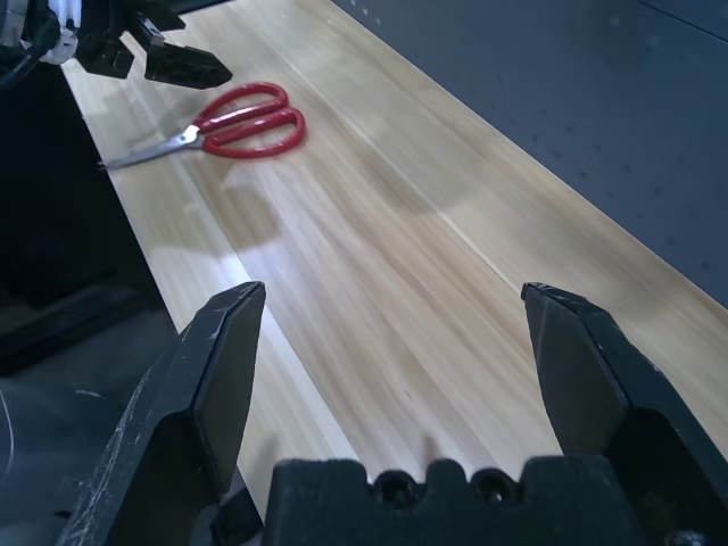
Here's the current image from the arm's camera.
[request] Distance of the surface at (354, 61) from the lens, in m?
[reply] 0.43 meters
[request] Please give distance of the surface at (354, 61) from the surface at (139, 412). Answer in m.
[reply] 0.42 meters
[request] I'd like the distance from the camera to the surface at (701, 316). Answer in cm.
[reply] 26 centimeters
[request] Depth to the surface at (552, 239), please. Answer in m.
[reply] 0.30 meters
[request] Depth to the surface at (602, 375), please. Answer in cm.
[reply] 8 centimeters
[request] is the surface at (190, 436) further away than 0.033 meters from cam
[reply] Yes
